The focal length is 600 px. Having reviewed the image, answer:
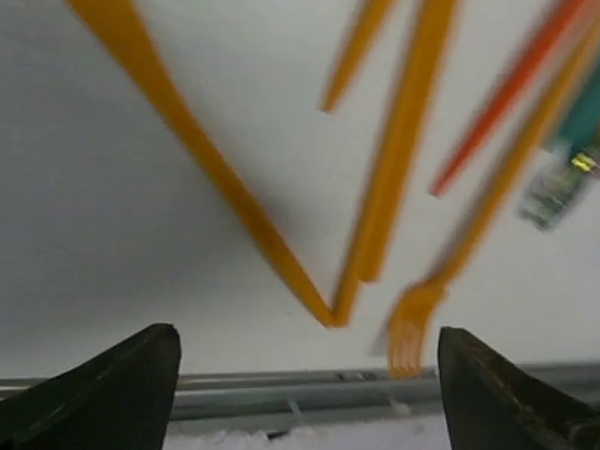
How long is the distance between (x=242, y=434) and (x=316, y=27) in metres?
0.191

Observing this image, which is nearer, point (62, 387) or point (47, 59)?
point (62, 387)

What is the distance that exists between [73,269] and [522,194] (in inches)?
6.79

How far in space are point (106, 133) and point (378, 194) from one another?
0.299ft

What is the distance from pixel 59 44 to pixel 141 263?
74mm

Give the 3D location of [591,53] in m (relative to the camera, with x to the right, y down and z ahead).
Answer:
(0.100, -0.059, 0.203)

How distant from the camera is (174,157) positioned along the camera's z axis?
0.573 ft

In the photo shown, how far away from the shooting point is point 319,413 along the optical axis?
29.9 cm

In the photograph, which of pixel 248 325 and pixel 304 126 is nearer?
pixel 304 126

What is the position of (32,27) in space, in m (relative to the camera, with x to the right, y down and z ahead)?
(-0.061, -0.045, 0.141)

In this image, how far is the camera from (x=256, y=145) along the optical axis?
0.596 ft

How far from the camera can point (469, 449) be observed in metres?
0.112

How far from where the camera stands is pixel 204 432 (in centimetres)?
26.5

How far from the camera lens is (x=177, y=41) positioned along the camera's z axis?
0.154 metres

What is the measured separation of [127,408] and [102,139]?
0.260 feet

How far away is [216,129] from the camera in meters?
0.174

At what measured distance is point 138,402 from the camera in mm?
120

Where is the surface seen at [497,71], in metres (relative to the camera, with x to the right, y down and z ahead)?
(0.065, -0.050, 0.196)

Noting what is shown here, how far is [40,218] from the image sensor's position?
172 mm

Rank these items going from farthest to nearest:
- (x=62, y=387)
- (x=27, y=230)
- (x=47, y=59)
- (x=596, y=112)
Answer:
1. (x=596, y=112)
2. (x=27, y=230)
3. (x=47, y=59)
4. (x=62, y=387)

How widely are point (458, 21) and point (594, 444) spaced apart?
0.139 meters

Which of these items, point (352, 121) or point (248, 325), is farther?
point (248, 325)

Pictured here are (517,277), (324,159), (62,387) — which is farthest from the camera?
(517,277)
